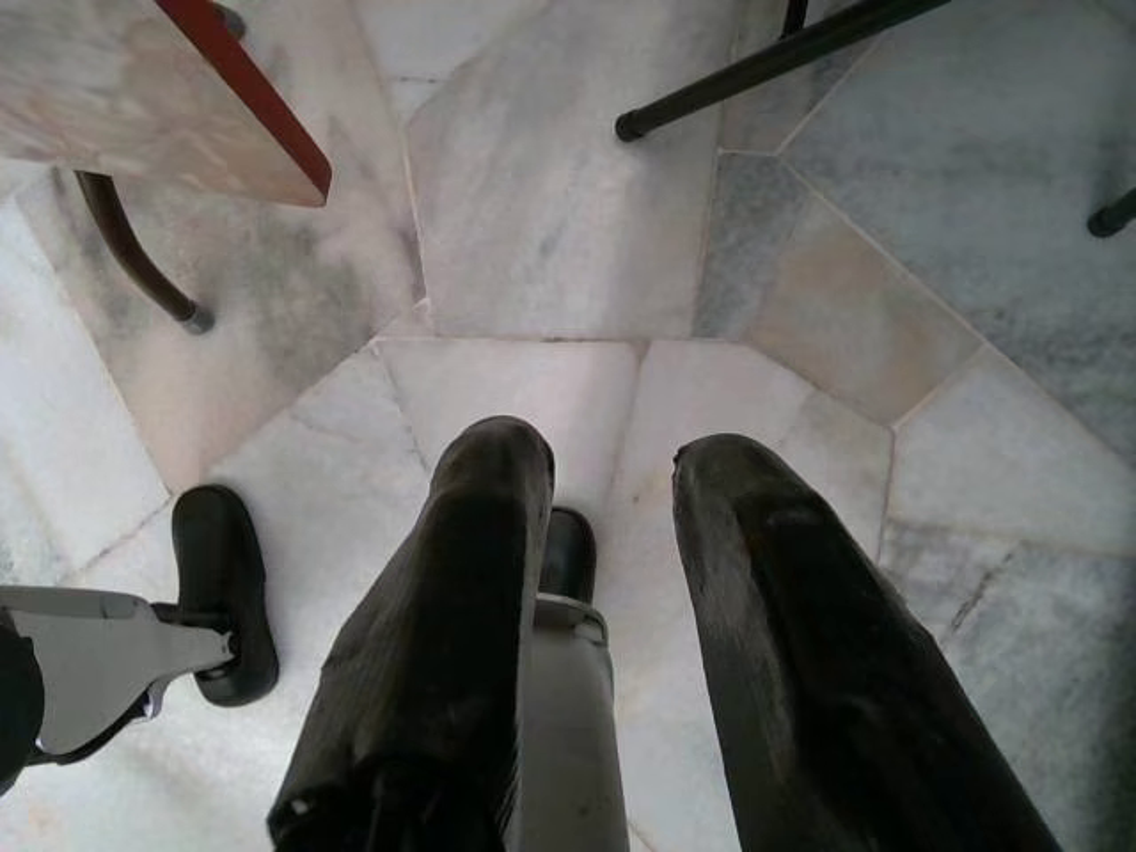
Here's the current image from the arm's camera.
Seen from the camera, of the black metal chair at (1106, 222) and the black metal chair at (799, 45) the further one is the black metal chair at (1106, 222).
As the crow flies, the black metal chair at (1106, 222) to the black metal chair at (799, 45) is 380 mm.
